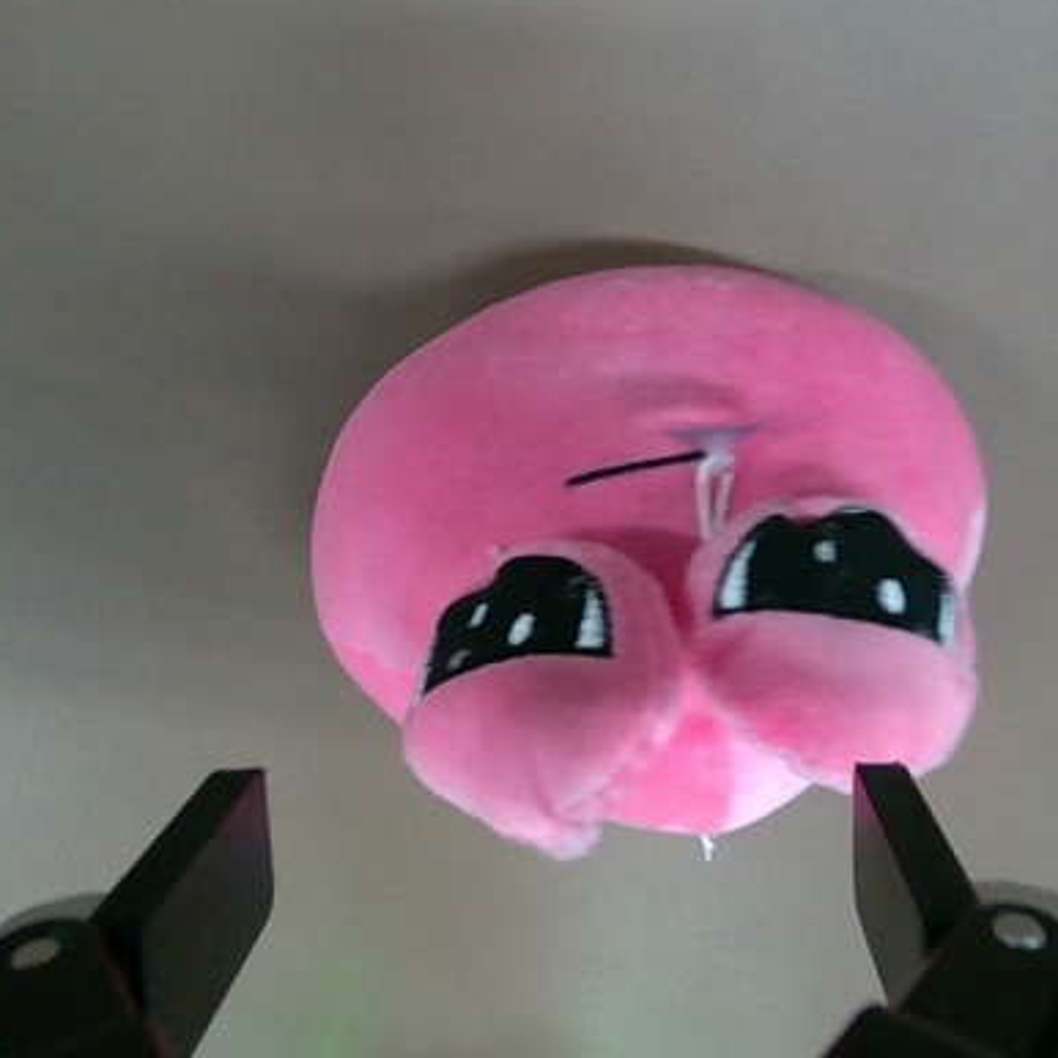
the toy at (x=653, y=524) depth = 228 millimeters
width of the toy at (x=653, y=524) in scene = 179 millimeters
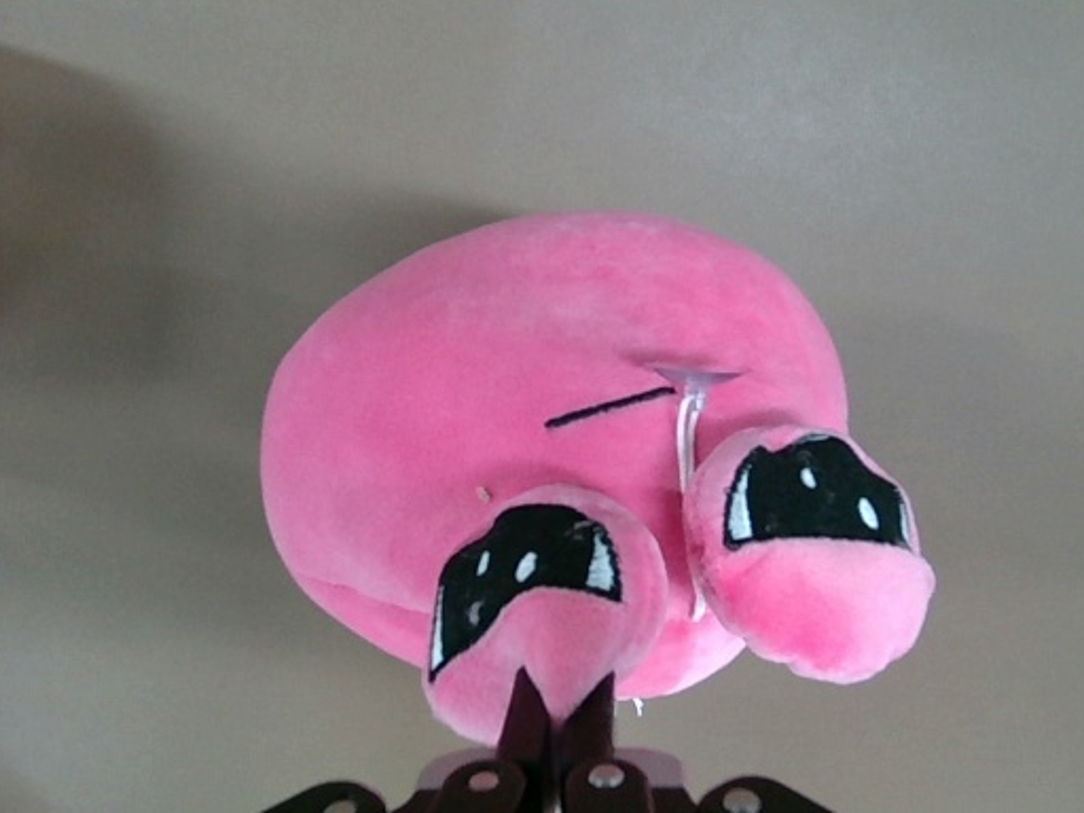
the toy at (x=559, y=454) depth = 195 millimeters
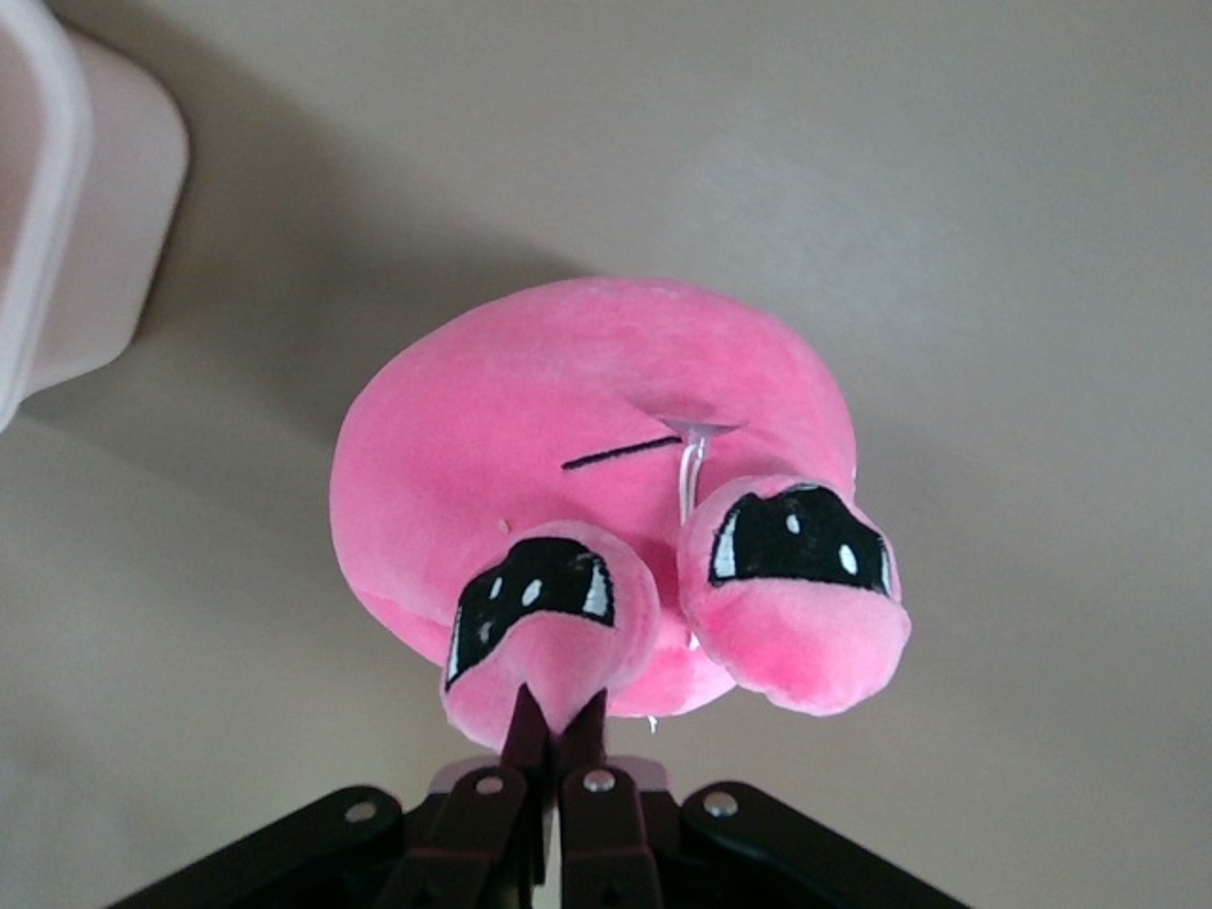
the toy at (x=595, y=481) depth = 195 millimeters
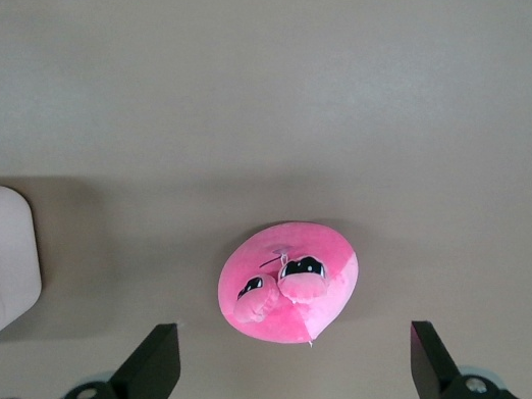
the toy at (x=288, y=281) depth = 427 millimeters
